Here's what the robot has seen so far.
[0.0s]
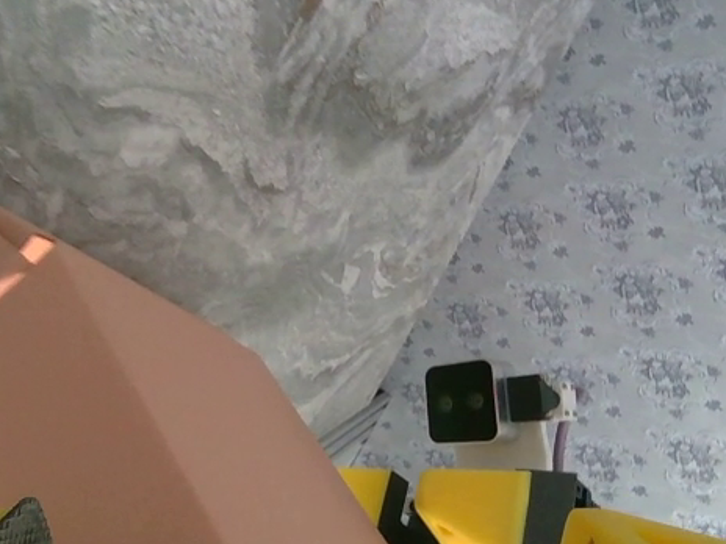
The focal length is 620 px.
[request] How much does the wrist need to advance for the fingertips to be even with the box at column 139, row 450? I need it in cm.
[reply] 2.4 centimeters.
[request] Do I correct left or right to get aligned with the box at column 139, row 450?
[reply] Left.
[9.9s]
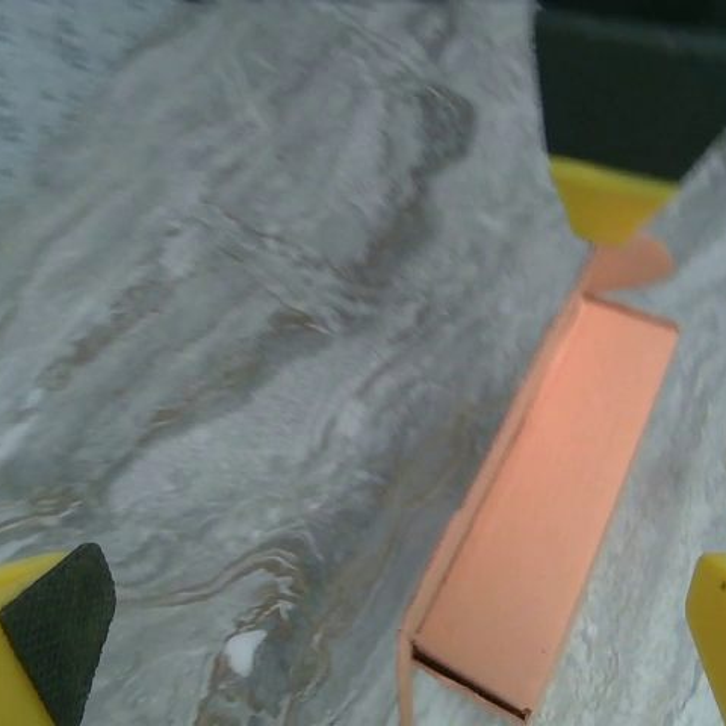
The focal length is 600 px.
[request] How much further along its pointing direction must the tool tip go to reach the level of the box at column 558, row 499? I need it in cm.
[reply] 9.1 centimeters.
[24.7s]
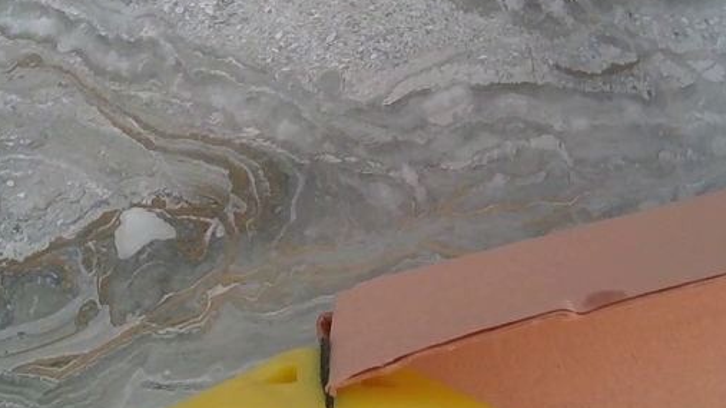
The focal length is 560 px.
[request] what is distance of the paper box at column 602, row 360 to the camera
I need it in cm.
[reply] 8.0 centimeters.
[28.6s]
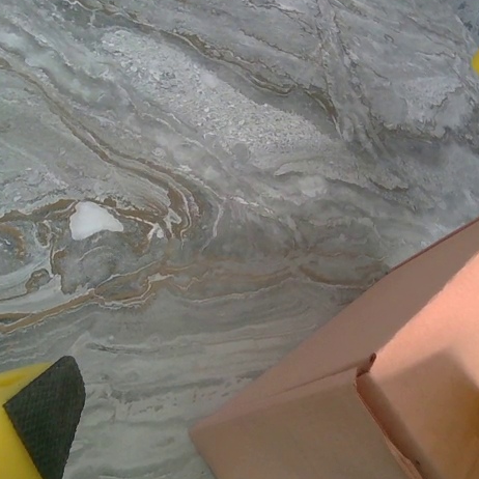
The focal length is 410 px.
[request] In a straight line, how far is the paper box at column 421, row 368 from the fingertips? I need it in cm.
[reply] 3.2 centimeters.
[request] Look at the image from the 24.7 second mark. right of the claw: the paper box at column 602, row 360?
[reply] Yes.
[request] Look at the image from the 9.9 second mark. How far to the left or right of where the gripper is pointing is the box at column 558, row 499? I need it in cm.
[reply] 5.6 centimeters to the right.
